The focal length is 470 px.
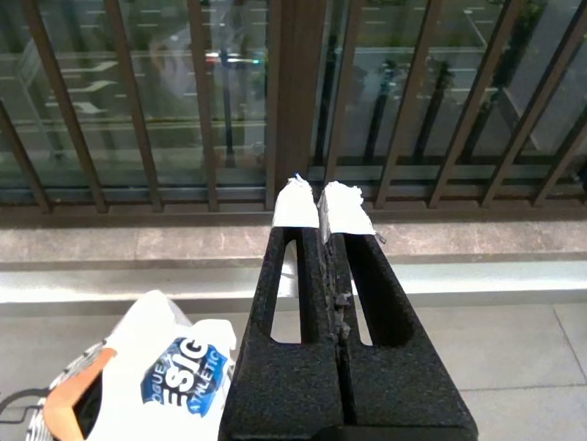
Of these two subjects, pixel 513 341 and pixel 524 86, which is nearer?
pixel 524 86

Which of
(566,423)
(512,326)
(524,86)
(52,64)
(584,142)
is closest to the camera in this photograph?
(52,64)

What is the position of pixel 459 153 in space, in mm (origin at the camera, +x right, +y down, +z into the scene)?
(363, -148, 1050)

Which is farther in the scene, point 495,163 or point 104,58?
point 495,163

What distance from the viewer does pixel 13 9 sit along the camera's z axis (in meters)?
0.742

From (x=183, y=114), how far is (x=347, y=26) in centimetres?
36.7

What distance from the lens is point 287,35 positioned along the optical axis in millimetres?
782

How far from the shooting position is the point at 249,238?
1138 mm

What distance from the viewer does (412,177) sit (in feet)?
3.628

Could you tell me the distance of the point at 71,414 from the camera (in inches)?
30.41

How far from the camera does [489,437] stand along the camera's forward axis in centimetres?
115.0

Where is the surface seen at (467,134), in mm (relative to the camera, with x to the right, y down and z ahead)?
(350, -176, 970)

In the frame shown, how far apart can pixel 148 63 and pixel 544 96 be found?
0.736 meters

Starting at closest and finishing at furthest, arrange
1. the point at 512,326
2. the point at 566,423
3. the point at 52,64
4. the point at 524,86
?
the point at 52,64 → the point at 524,86 → the point at 566,423 → the point at 512,326

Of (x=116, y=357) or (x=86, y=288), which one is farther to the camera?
(x=86, y=288)

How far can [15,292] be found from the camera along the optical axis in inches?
47.59

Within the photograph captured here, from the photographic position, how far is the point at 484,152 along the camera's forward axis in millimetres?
1055

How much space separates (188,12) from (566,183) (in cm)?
96.7

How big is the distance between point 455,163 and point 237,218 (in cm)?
51.1

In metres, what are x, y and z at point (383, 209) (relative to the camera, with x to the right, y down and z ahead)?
(0.212, -0.029, 1.135)

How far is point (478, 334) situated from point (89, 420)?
3.243ft

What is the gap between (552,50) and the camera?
33.67 inches

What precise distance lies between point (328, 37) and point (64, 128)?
554mm
